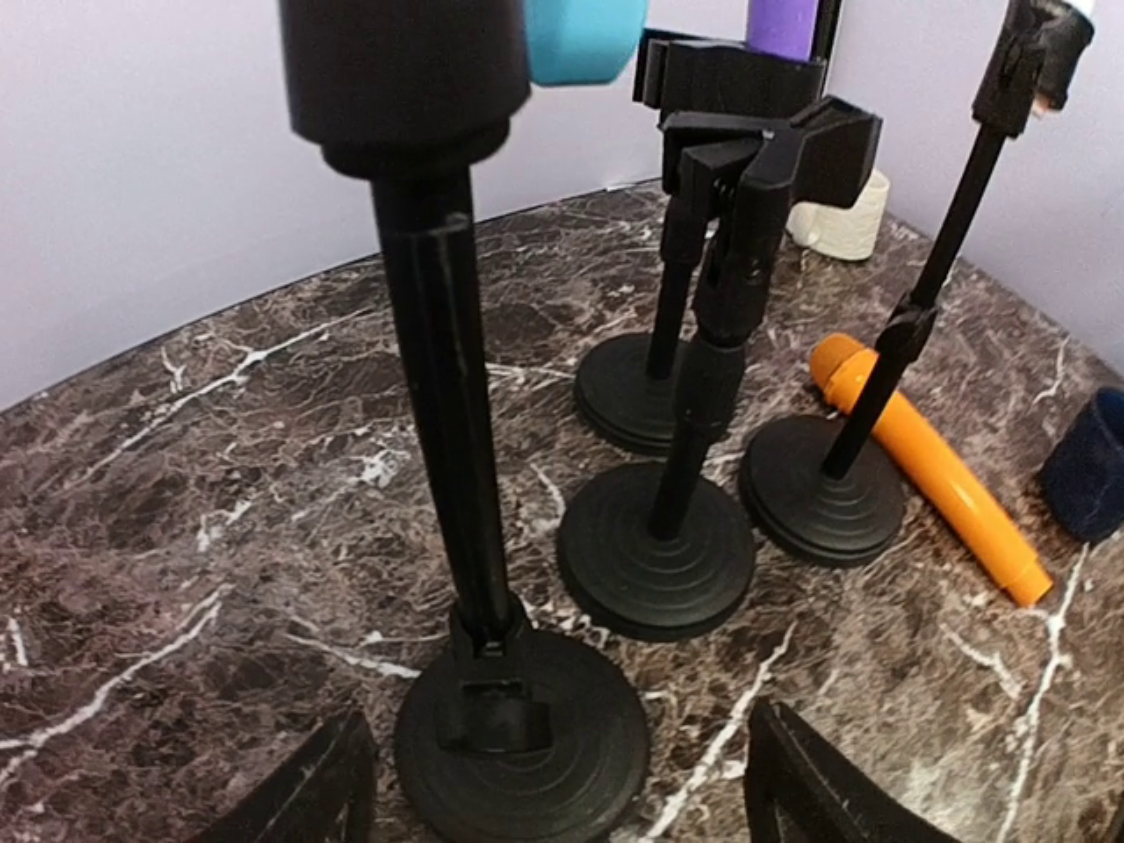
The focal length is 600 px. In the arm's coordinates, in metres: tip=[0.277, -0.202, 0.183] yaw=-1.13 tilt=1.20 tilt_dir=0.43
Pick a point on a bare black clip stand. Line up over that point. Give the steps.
Bare black clip stand: pixel (654, 540)
Going straight down, the gripper lands at: (549, 838)
Gap right in the image: about 0.054 m
Gap up in the image: about 0.146 m
Image right, in the arm's axes = (cos(yaw), sin(yaw)) = (cos(-1.13), sin(-1.13)) = (0.427, -0.904)
Image up, in the arm's axes = (-sin(yaw), cos(yaw)) = (0.904, 0.427)
Move = gap right * image right + gap up * image up = 0.054 * (0.427, -0.904) + 0.146 * (0.904, 0.427) = (0.155, 0.014) m
Goal = tip + move = (0.277, -0.202) + (0.155, 0.014) = (0.432, -0.188) m
Length of the move = sqrt(0.155^2 + 0.014^2) = 0.156 m
Lined up already (within 0.02 m)? 0.156 >= 0.02, so no
